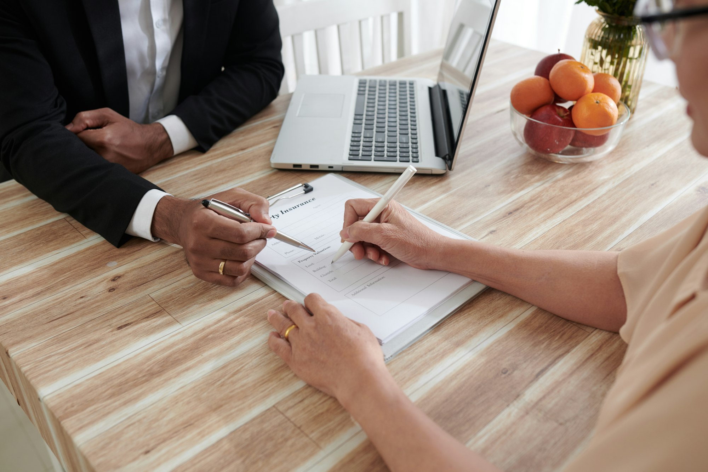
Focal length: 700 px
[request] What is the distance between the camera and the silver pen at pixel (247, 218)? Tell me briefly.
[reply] Close to 84.3 centimetres.
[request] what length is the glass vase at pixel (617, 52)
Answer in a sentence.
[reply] My estimate is 17.7 centimetres.
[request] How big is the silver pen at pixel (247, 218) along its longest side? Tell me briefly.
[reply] Maybe 14.7 centimetres.
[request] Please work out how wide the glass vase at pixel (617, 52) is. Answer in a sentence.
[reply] It measures about 10.5 centimetres.
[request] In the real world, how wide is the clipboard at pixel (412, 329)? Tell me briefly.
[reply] Approximately 23.1 centimetres.
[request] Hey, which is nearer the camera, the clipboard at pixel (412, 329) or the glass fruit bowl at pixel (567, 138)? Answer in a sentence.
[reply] It looks like the clipboard is nearer.
